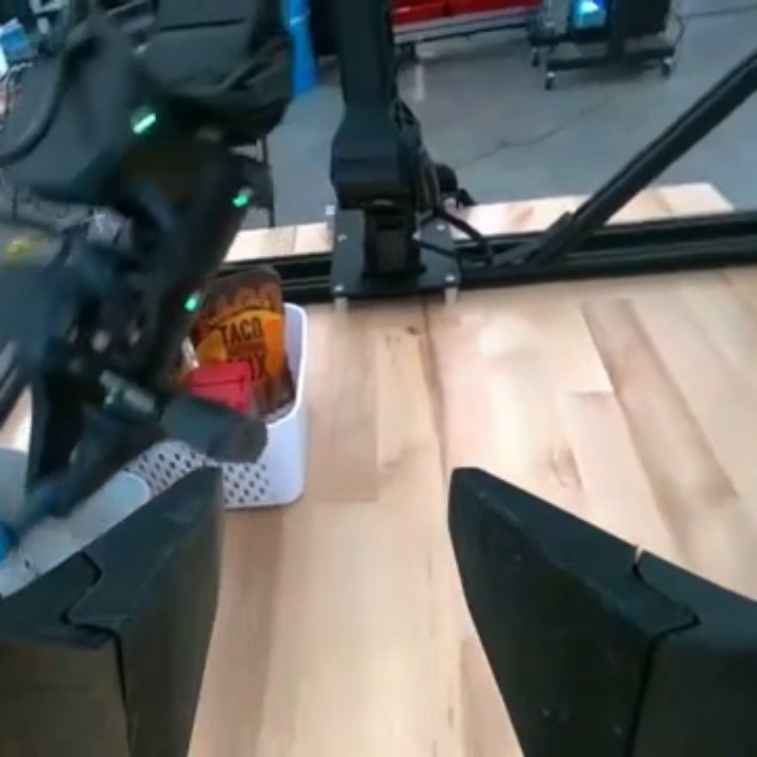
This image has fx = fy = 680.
how much to nudge the hand left or right for the white slotted bin at column 261, row 484
I need it in millimeters. Roughly is fine.
=> left: 23
If the gripper moves 630 millimeters in the direction it points, is it still short of the white slotted bin at column 261, row 484, or not?
=> No.
